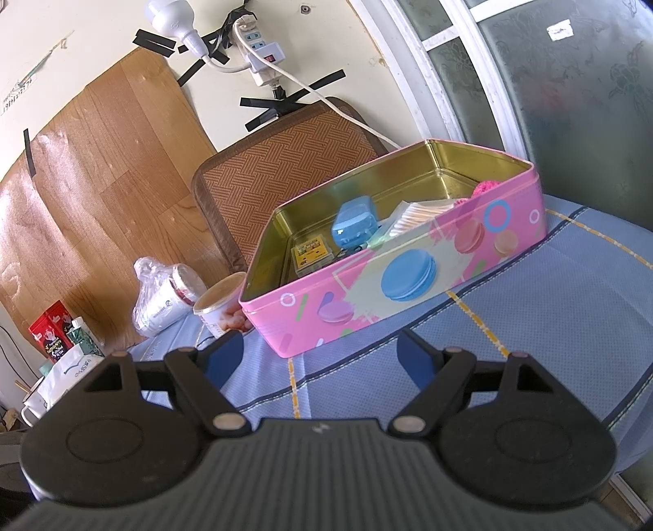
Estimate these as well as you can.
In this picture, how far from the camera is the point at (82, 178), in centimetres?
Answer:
49.2
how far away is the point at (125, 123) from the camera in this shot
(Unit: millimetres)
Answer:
482
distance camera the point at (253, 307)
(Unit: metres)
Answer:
0.258
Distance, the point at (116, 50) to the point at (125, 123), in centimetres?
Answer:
18.8
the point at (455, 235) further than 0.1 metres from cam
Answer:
yes
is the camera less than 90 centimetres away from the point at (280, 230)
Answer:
yes
